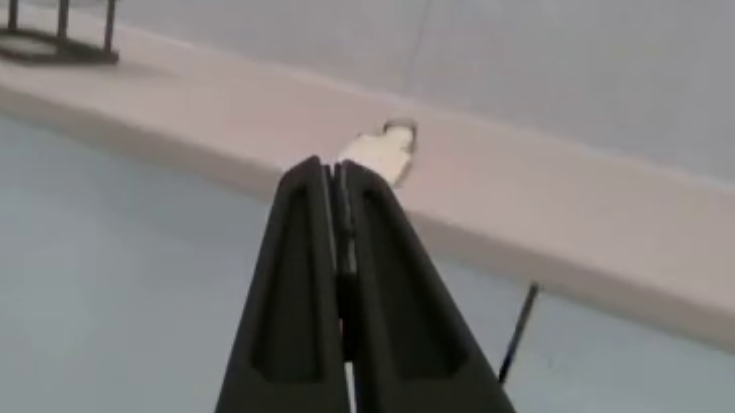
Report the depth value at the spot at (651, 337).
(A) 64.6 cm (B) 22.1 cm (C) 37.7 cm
C
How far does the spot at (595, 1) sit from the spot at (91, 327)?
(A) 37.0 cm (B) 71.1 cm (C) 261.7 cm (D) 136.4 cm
B
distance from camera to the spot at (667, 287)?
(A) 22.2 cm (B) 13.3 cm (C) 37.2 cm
C
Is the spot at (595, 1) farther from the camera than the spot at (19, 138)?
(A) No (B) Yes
B
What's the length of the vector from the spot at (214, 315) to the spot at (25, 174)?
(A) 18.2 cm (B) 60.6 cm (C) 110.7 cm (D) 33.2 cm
A
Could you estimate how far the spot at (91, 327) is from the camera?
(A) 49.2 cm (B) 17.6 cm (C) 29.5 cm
A
